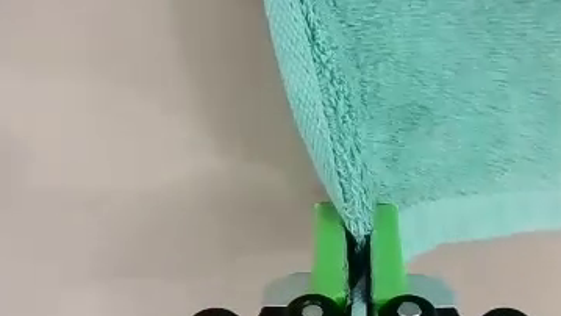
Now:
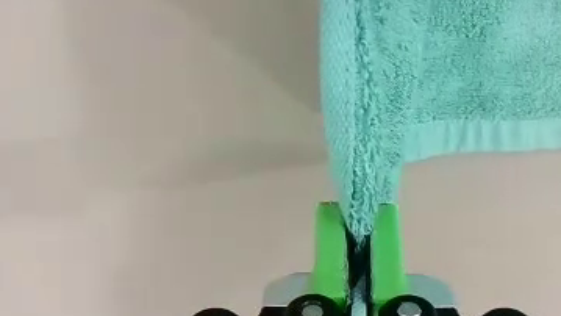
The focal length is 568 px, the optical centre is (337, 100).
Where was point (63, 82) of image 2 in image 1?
[159, 146]
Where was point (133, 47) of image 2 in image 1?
[259, 99]
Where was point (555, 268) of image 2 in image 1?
out of view
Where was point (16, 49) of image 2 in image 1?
[89, 104]
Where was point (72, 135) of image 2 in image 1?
[174, 212]
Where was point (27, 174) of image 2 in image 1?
[113, 258]
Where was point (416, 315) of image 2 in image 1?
on the gripper
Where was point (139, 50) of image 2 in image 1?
[268, 103]
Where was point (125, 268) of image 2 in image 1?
out of view
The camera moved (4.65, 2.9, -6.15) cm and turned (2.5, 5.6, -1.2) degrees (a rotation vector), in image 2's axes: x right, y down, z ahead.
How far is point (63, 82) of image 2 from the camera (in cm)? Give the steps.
In image 1: (159, 146)
Lens distortion: too large to triangulate
Estimated depth ≈ 23.0 cm
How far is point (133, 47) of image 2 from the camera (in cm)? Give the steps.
In image 1: (259, 99)
Lens distortion: too large to triangulate
Estimated depth ≈ 23.1 cm
